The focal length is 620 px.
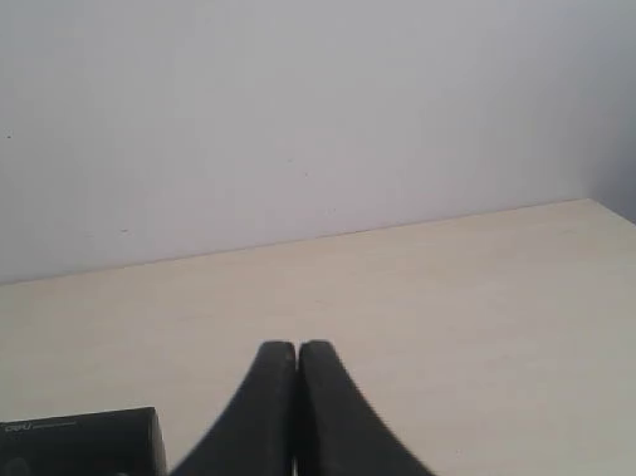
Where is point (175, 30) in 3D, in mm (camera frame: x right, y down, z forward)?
(-135, -196, 575)

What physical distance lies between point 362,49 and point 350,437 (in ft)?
1.875

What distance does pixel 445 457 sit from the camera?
40.4 centimetres

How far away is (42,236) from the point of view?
25.57 inches

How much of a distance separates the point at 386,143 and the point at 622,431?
0.358 m

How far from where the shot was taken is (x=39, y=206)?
2.079ft

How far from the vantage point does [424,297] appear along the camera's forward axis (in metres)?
0.576

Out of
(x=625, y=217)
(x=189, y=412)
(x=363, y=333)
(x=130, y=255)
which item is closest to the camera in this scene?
(x=189, y=412)

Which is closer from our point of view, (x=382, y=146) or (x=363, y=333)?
(x=363, y=333)

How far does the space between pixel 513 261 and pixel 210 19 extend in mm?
376

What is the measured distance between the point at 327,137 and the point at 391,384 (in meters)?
0.285

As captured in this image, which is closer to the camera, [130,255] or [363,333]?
[363,333]

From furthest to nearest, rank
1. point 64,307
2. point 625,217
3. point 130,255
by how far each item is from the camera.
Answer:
point 625,217, point 130,255, point 64,307

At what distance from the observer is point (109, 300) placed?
2.015 ft

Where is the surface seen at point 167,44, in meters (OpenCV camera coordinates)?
(-0.143, -0.184, 0.580)

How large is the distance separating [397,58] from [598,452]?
0.395m

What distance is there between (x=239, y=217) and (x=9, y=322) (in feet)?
0.817

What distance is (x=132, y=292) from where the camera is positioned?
2.055 feet

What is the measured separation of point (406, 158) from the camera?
67.8cm

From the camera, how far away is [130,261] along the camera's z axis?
0.680 meters

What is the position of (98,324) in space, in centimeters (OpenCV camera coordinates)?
(-20.4, 8.1, 57.5)

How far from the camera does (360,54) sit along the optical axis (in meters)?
0.614
